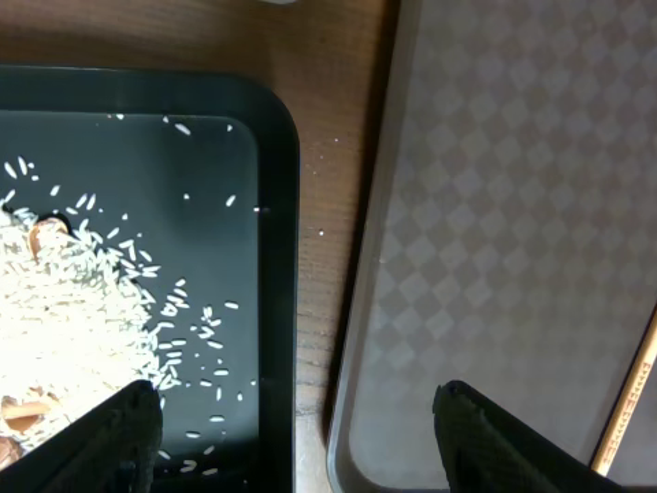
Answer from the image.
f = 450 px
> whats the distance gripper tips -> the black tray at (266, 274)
0.104 m.
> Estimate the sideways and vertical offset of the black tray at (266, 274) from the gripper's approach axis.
0.013 m left, 0.025 m down.
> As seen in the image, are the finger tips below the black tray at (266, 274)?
Yes.
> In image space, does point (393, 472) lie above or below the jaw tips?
Below.
